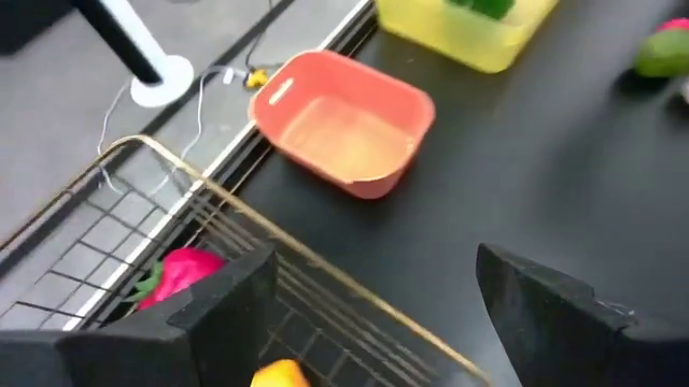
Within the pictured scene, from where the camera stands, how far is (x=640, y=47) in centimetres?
35.0

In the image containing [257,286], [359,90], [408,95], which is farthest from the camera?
[359,90]

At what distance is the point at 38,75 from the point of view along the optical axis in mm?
1732

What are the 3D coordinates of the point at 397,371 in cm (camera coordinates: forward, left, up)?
(26.9, -3.9, -13.5)

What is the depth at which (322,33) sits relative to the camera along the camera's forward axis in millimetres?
1636

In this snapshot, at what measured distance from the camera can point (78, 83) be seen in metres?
1.68

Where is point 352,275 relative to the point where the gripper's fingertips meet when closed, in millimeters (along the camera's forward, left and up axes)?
(196, 6, -50)

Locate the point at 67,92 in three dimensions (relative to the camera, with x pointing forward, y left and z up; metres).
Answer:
(1.659, 1.349, 0.500)

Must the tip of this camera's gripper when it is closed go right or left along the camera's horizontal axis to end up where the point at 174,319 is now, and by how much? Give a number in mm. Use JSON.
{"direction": "left", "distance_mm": 40}

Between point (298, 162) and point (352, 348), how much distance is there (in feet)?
0.59

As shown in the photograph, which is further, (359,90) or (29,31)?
(29,31)

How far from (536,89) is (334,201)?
24.8cm

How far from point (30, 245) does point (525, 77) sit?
1.71 meters

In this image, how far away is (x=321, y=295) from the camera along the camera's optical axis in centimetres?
30.1

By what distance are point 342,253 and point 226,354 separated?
24.6 cm

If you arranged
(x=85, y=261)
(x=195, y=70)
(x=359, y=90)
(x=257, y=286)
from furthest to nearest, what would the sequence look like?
(x=195, y=70) > (x=85, y=261) > (x=359, y=90) > (x=257, y=286)

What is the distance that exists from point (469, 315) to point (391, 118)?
19.7 centimetres

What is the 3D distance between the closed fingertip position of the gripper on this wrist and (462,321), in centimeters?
20.6

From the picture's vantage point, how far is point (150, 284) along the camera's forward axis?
257mm

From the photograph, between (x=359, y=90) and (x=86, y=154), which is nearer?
(x=359, y=90)

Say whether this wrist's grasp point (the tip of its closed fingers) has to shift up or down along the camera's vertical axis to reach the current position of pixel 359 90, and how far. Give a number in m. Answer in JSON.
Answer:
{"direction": "up", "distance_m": 0.126}

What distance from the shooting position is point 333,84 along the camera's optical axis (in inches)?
14.39

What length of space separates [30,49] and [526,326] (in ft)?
8.46

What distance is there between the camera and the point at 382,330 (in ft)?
0.93

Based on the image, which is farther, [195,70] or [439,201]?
[195,70]

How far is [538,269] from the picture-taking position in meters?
0.08

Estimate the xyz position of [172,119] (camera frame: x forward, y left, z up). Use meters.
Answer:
(1.510, 0.761, 0.336)
